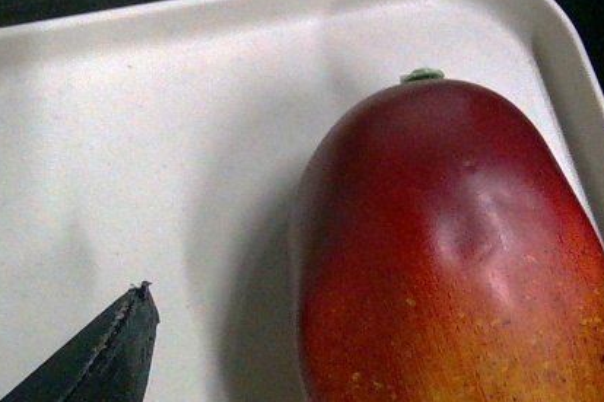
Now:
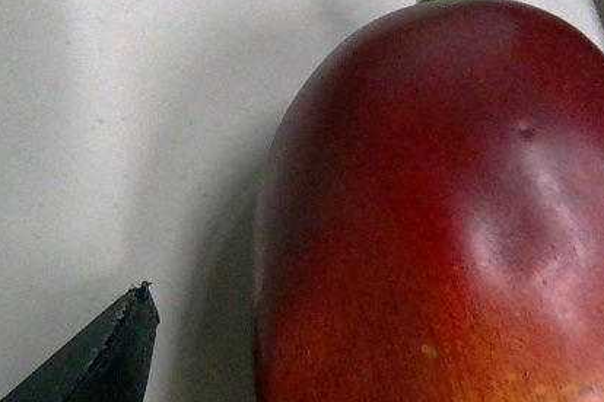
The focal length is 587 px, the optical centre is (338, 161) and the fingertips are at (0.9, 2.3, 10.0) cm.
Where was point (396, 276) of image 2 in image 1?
[389, 257]
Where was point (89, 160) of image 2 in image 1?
[156, 195]
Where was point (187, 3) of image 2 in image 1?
[230, 79]
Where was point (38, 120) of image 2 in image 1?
[116, 166]
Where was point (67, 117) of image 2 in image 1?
[139, 164]
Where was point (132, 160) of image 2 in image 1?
[189, 195]
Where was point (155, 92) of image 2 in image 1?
[205, 145]
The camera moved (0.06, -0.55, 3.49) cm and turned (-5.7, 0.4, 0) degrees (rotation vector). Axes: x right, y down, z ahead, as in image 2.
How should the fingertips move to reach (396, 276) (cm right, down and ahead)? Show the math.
Same point in image 1: (389, 257)
Lens distortion: small
With the camera's turn undone = (389, 257) rotated by (5.7, -0.4, 0) degrees = (384, 198)
Parallax in y = 198 - 276 = -78 px
Pixels from centre = 198 - 161 = 37 px
Depth = (focal length * move down - pixels from centre * move ahead) / parallax = (587 * (-0.55) - 37 * 3.49) / (-78) = (-322.85 - 129.13) / (-78) = -451.98 / (-78) = 5.8 cm
Right of the camera = (x - centre x) * depth / focal length = (396 - 338) * 5.8 / 587 = 0.6 cm
Down from the camera = (y - centre y) * depth / focal length = (276 - 161) * 5.8 / 587 = 1.1 cm
Offset = (right, down, depth) - fingertips = (0.6, 1.1, 5.8) - (0.9, 2.3, 10.0) = (-0.3, -1.2, -4.2) cm
Between the fingers? no
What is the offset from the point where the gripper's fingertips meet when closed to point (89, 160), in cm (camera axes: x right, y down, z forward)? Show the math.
Same point in image 1: (156, 195)
Lens distortion: small
With the camera's turn undone = (156, 195) rotated by (5.7, -0.4, 0) degrees = (152, 137)
Parallax in x = 152 - 89 = 63 px
Pixels from centre = 152 - 338 = -186 px
Depth = (focal length * move right - pixels from centre * move ahead) / parallax = (587 * 0.06 - (-186) * 3.49) / 63 = (35.22 - (-649.14)) / 63 = 684.36 / 63 = 10.9 cm
Right of the camera = (x - centre x) * depth / focal length = (89 - 338) * 10.9 / 587 = -4.6 cm
Down from the camera = (y - centre y) * depth / focal length = (160 - 161) * 10.9 / 587 = 0.0 cm
Offset = (right, down, depth) - fingertips = (-4.6, 0.0, 10.9) - (0.9, 2.3, 10.0) = (-5.5, -2.3, 0.9) cm
Between the fingers? no
